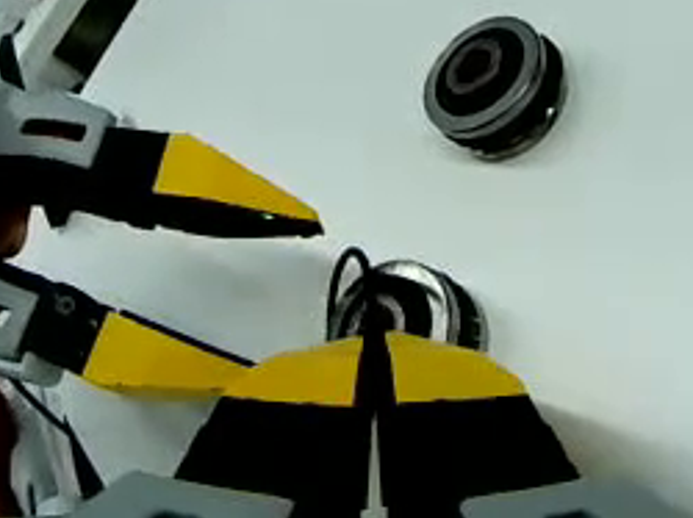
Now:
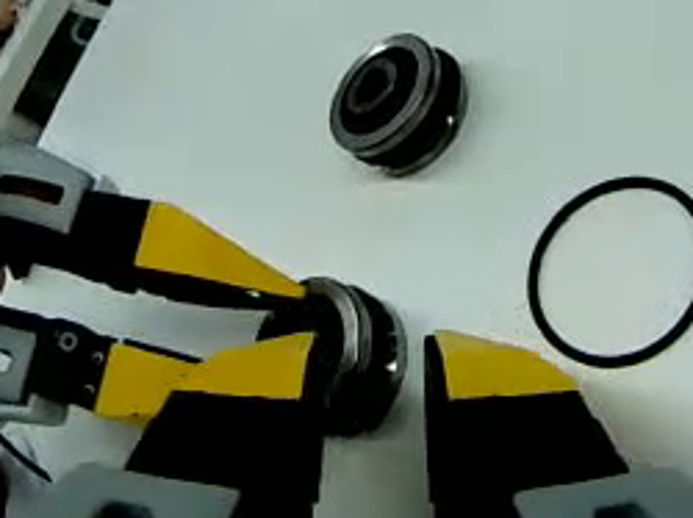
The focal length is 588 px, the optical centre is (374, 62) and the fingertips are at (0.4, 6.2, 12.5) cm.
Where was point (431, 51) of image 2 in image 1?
[537, 37]
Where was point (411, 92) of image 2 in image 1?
[517, 78]
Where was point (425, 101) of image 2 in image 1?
[530, 88]
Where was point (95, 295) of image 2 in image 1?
[107, 249]
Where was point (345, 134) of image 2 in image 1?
[440, 113]
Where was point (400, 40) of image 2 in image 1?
[503, 22]
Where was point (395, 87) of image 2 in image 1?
[499, 70]
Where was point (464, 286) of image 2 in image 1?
[557, 278]
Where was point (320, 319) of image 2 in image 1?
[394, 302]
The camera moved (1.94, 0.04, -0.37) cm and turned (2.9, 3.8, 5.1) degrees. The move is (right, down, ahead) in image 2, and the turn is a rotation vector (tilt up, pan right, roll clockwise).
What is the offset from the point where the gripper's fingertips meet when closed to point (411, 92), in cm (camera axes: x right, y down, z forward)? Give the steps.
Match in image 1: (517, 78)
Lens distortion: small
With the camera's turn undone = (517, 78) rotated by (-2.9, -3.8, -5.1) degrees = (479, 96)
Shift in x = 479 - 411 = 68 px
Pixels from centre = 479 - 374 = 105 px
Depth = (focal length · move right - pixels from centre · move ahead) / shift = (588 · 1.94 - 105 · (-0.37)) / 68 = (1140.72 - (-38.85)) / 68 = 1179.57 / 68 = 17.3 cm
Right of the camera = (x - centre x) · depth / focal length = (411 - 374) · 17.3 / 588 = 1.1 cm
Down from the camera = (y - centre y) · depth / focal length = (92 - 62) · 17.3 / 588 = 0.9 cm
Offset = (right, down, depth) - fingertips = (1.1, 0.9, 17.3) - (0.4, 6.2, 12.5) = (0.7, -5.3, 4.8) cm
Is that point where the fingertips would close? no
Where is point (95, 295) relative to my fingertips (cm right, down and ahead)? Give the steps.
Match in image 1: (107, 249)
Lens distortion: too large to triangulate
Depth by eye ≈ 28.3 cm
Right of the camera ≈ -15.5 cm
Down from the camera ≈ 12.9 cm
Offset = (right, down, depth) - fingertips = (-15.5, 12.9, 28.3) - (0.4, 6.2, 12.5) = (-15.9, 6.7, 15.8) cm
Is that point where the fingertips would close? no
